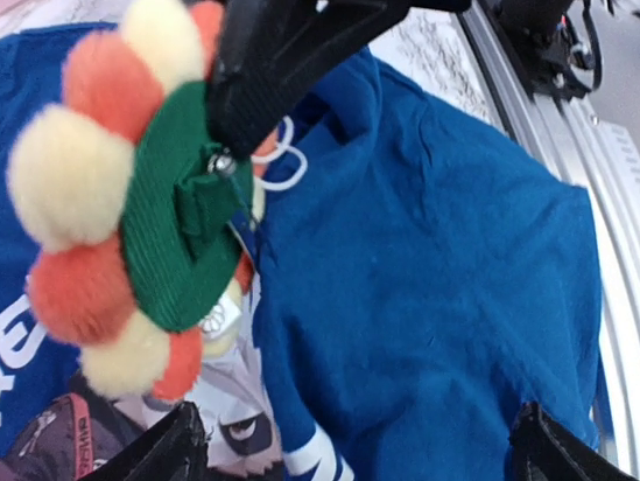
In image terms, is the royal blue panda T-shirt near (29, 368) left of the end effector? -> Yes
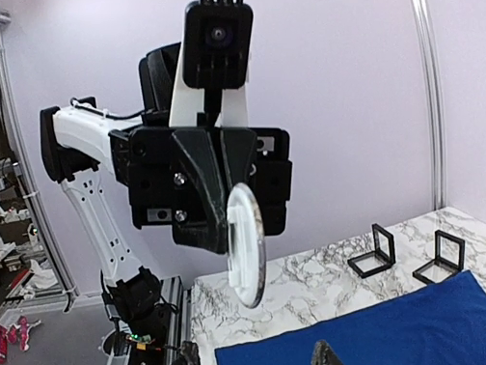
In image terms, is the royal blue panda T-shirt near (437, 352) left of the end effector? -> No
